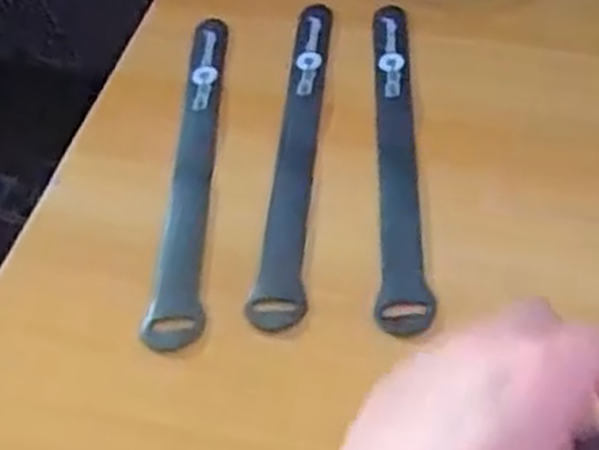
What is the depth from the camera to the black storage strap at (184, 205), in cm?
46.5
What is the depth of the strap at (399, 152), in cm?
46.4
